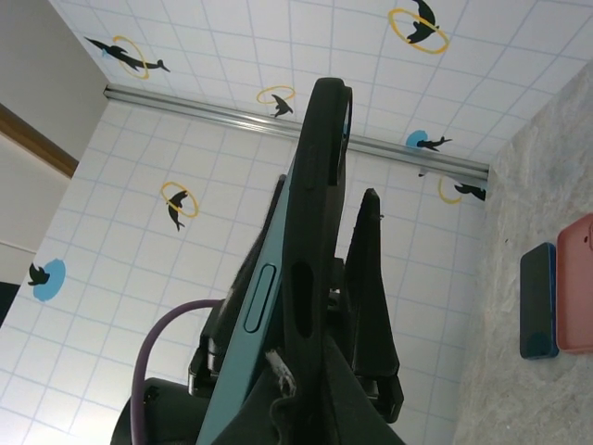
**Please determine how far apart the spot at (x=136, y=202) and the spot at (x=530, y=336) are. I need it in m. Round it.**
0.81 meters

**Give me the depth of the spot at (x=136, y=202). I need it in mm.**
848 millimeters

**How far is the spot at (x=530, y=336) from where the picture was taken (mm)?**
459 millimeters

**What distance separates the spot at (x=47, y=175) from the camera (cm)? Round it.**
202 centimeters

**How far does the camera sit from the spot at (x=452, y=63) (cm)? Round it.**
59 centimeters

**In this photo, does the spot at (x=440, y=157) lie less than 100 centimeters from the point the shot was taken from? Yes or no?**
yes

